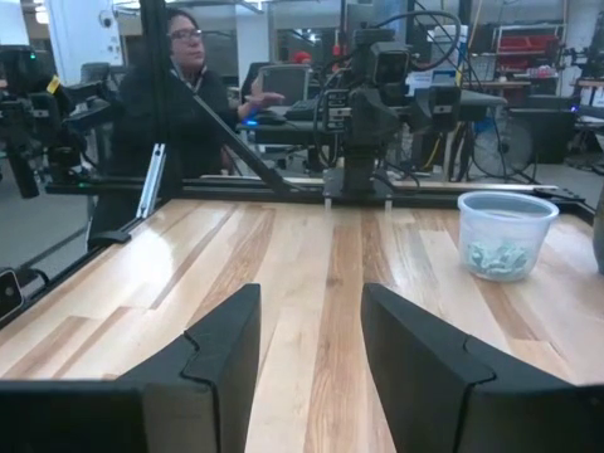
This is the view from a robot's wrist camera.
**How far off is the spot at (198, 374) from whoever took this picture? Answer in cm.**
Estimated at 5.9 centimeters.

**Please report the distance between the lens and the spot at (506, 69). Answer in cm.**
379.2 centimeters or so.

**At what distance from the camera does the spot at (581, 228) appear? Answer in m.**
Somewhere near 0.668 meters.

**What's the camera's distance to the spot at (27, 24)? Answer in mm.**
That's 3726 millimeters.

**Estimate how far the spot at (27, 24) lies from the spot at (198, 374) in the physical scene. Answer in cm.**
They're about 492.4 centimeters apart.

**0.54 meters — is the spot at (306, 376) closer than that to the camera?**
Yes.

